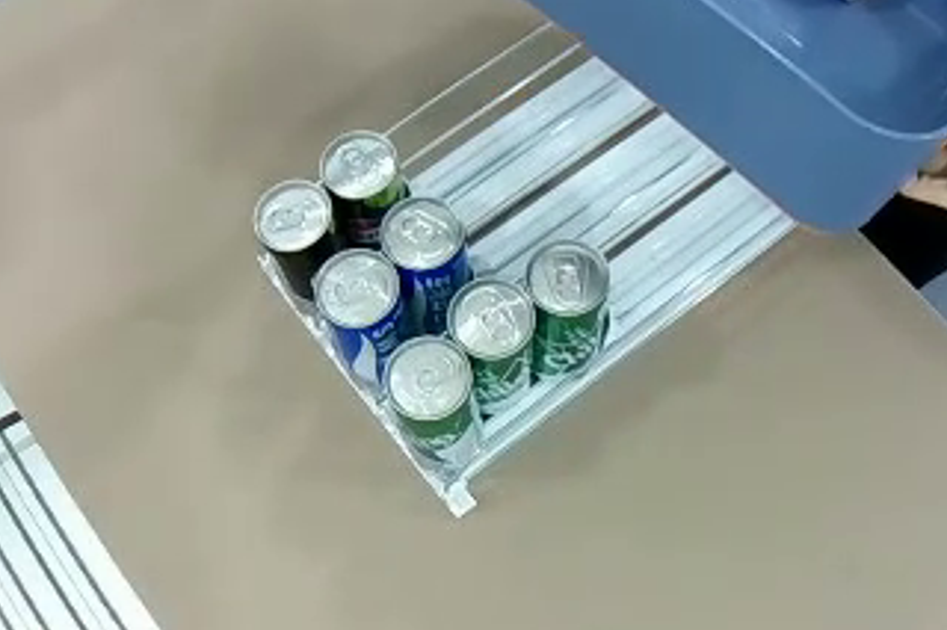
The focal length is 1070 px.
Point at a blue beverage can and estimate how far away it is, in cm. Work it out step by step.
Location: (356, 288)
Edge pixels: (330, 326), (402, 311)
Apparent size = sqrt((402 - 330)^2 + (326 - 311)^2) = 74 px
Real size: about 4.5 cm
Distance from the camera = focal length * real size / apparent size = 1070 * 4.5 / 74 = 65.1 cm
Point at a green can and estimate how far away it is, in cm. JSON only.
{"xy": [569, 276], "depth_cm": 63.8}
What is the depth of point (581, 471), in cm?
74.4
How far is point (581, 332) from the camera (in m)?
0.67
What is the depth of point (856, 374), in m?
0.76
